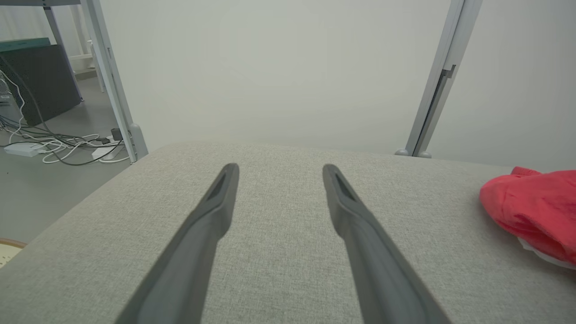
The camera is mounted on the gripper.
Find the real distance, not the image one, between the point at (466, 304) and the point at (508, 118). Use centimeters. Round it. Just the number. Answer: 69
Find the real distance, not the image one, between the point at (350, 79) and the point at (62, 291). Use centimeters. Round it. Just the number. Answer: 68
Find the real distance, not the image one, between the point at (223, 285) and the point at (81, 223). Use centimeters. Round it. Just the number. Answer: 21
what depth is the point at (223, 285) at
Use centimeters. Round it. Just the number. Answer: 20
